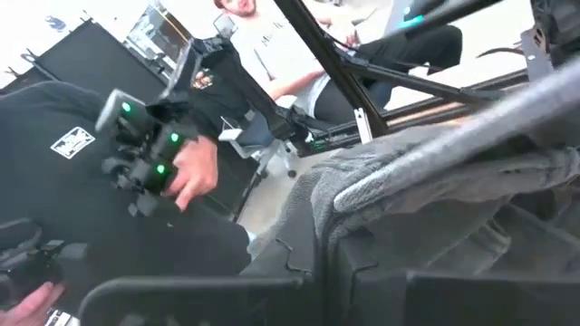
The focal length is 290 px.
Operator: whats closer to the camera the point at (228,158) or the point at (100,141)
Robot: The point at (100,141).
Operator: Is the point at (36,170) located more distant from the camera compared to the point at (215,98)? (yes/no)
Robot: No.
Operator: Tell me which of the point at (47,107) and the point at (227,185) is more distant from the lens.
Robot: The point at (227,185).
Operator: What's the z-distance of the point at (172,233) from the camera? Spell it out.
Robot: Sixty-one centimetres.
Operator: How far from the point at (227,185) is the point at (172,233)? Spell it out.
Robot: One hundred eighty-three centimetres.
